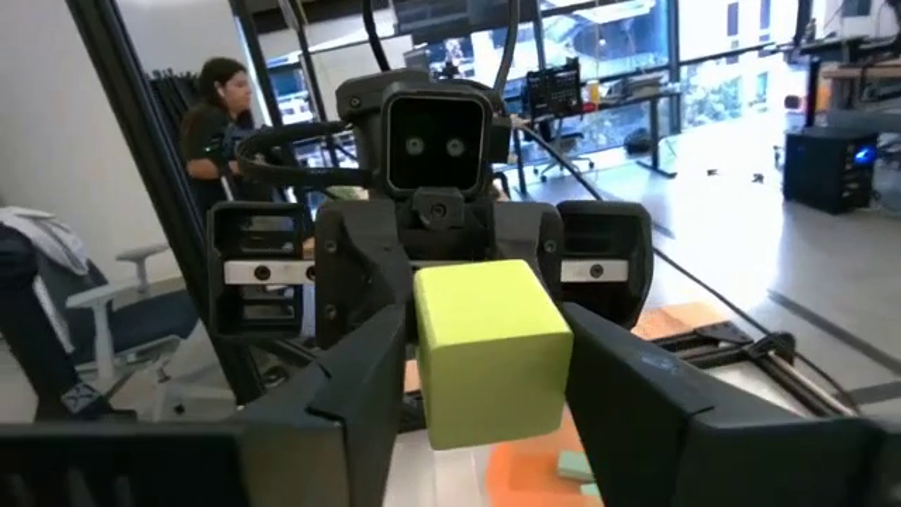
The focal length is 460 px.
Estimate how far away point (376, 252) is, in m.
0.155
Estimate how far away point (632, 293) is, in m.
0.202
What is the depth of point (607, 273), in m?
0.201
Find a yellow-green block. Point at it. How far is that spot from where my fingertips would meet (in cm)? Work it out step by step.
Where the fingertips would meet: pixel (492, 329), depth ≈ 10.9 cm
Yellow-green block: pixel (496, 335), depth ≈ 8.8 cm
Ahead = object depth - fingertip depth = 8.8 - 10.9 = -2.1 cm
Right of the fingertips ≈ -0.1 cm
Down from the fingertips ≈ -0.2 cm
Total distance = sqrt(ahead^2 + right^2 + down^2) = sqrt((-2.1)^2 + (-0.1)^2 + (-0.2)^2) = 2.1 cm
